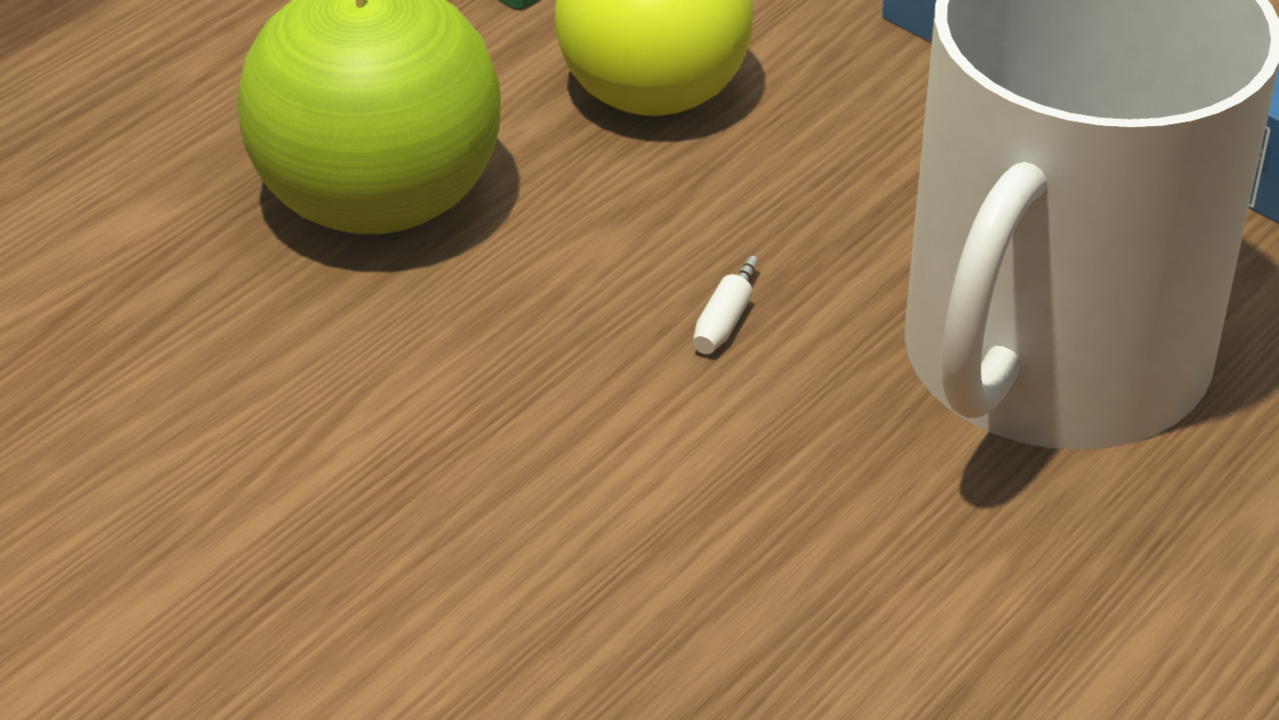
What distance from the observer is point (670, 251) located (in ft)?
2.379

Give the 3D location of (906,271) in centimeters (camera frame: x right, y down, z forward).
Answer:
(7.9, -2.6, 71.8)

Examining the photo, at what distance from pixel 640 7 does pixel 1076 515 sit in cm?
20.7

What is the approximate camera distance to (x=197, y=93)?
0.784m

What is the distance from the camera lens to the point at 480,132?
2.308 feet

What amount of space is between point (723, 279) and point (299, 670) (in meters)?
0.177

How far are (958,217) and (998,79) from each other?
0.205 feet

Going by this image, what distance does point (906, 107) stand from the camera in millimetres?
777

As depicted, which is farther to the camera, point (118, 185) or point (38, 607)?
point (118, 185)

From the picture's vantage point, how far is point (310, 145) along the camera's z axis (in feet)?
2.252

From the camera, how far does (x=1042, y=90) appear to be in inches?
26.99

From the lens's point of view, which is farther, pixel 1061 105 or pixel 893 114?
pixel 893 114

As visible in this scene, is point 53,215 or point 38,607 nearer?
point 38,607

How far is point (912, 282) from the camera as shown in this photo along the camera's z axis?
0.678 m

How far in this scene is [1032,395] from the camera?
0.653 m

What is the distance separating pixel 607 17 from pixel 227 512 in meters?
0.197

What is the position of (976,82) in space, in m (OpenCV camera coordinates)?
(0.083, -0.069, 0.603)
